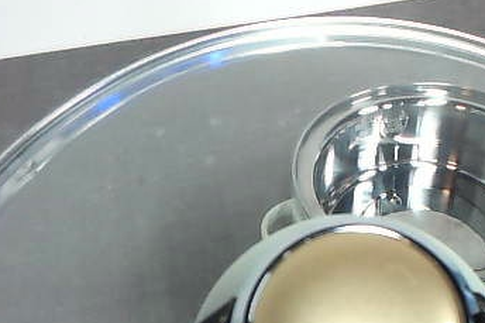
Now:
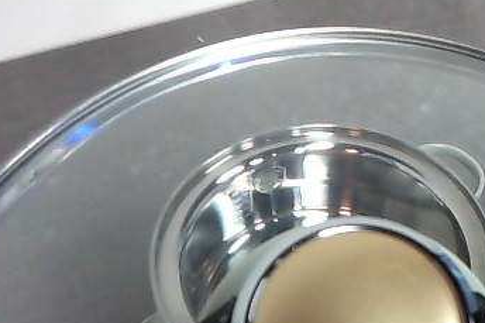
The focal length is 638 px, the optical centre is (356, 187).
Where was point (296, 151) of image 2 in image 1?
[418, 104]
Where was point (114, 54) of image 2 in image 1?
hidden
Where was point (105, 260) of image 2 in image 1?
[248, 185]
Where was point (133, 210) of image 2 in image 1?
[274, 151]
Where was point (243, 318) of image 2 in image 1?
on the gripper
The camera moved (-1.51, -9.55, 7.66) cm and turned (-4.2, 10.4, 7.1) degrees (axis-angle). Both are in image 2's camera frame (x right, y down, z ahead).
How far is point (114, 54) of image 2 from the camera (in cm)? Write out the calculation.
In image 1: hidden, so can't triangulate
Depth ~ 76.8 cm
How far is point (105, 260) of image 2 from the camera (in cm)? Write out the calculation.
In image 1: (248, 185)
Lens distortion: small
With the camera's turn undone = (248, 185) rotated by (4.2, -10.4, -7.1) degrees = (121, 158)
Shift in y = 158 - 260 = -102 px
Pixels from centre = 158 - 187 = -29 px
Depth = (focal length * move down - pixels from centre * move ahead) / shift = (638 * (-9.55) - (-29) * 7.66) / (-102) = (-6092.9 - (-222.14)) / (-102) = -5870.76 / (-102) = 57.6 cm
